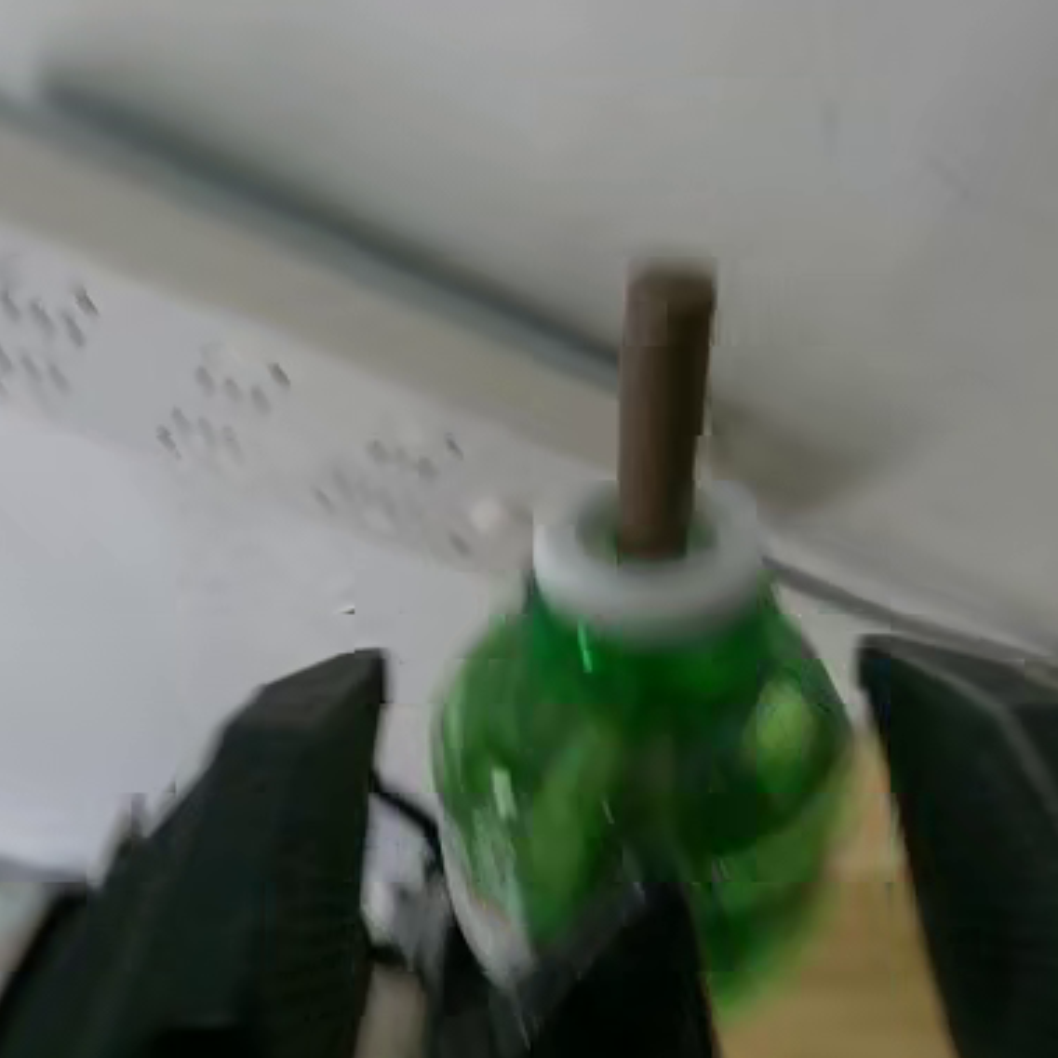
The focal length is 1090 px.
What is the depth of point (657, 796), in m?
0.10
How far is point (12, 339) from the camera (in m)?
0.23
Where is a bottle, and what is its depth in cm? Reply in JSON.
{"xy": [640, 724], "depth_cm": 9.5}
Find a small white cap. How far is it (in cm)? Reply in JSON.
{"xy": [635, 598], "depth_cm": 9.5}
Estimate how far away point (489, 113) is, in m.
0.21
